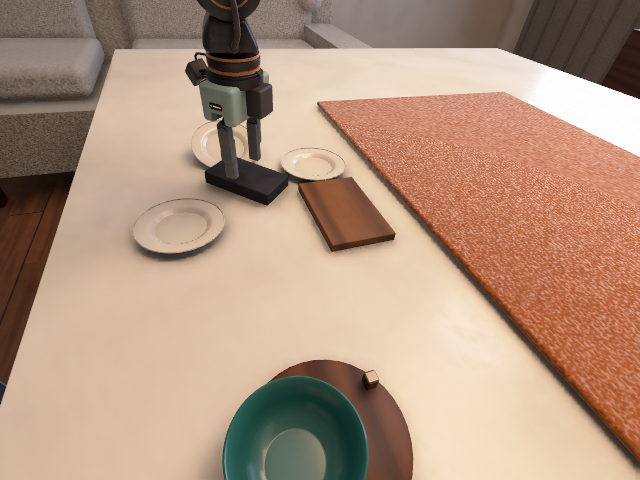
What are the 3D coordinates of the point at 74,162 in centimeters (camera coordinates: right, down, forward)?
(-114.6, -36.2, 158.0)

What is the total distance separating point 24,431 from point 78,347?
77 millimetres

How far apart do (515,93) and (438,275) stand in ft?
3.122

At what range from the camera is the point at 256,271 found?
17.02 inches

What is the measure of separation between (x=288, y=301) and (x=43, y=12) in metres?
2.229

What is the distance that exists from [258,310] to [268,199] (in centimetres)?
20.4

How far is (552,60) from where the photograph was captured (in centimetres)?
305.2

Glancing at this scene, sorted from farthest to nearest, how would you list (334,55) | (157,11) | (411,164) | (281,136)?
(157,11), (334,55), (281,136), (411,164)

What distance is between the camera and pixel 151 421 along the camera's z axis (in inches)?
11.53

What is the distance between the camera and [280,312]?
388 mm

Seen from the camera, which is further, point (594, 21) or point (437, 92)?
point (594, 21)

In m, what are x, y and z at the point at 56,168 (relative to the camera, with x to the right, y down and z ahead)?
(-1.223, -0.332, 1.570)

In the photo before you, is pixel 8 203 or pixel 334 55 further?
pixel 8 203

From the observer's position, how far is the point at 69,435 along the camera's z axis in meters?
0.280

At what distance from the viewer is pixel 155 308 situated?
37.9 cm

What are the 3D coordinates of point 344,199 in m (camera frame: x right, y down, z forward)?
(0.039, -0.065, 0.544)

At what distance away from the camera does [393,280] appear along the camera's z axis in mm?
438

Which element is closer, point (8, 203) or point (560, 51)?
point (8, 203)

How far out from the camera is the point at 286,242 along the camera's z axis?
0.478 m

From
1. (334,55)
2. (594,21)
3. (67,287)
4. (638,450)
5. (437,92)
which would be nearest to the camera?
(638,450)

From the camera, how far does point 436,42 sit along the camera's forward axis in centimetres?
348.6

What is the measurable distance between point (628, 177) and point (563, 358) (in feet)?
1.783

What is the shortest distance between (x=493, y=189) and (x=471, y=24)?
12.471 feet
